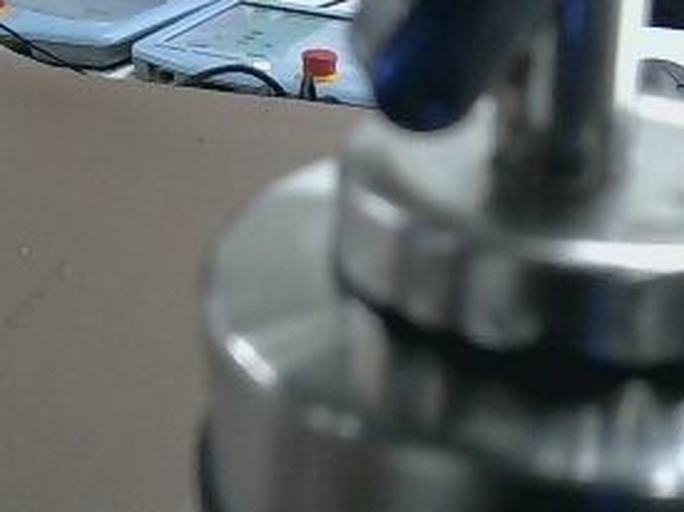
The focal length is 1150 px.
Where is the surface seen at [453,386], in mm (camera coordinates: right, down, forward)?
(20, 23, 200)

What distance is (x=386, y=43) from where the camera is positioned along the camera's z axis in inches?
6.63

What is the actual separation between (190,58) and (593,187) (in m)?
0.786

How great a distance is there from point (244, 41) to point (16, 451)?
0.713 metres

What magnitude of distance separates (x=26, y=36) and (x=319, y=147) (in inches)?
19.14

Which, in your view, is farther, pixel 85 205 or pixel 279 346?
pixel 85 205

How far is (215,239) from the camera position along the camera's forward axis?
0.497 m

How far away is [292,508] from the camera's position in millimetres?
208

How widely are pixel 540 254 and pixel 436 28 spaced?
46 millimetres

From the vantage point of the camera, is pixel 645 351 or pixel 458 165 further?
pixel 458 165

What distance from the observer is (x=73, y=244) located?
1.586 ft

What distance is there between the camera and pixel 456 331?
0.658 ft

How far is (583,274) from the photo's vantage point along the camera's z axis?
0.190m

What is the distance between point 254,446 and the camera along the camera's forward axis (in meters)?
0.215

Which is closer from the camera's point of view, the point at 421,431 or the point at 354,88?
the point at 421,431

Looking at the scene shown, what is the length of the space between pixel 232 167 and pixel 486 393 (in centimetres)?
38.6

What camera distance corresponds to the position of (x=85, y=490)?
0.340m

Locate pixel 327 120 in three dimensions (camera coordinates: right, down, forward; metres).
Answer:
(-0.008, -0.075, 0.642)

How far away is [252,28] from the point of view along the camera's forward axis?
1054 mm

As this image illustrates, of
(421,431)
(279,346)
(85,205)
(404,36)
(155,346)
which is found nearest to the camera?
(404,36)

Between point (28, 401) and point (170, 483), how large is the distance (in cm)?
6.4

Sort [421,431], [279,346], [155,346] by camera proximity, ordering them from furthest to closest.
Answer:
[155,346], [279,346], [421,431]

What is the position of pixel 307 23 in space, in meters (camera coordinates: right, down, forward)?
(-0.032, -0.218, 1.086)
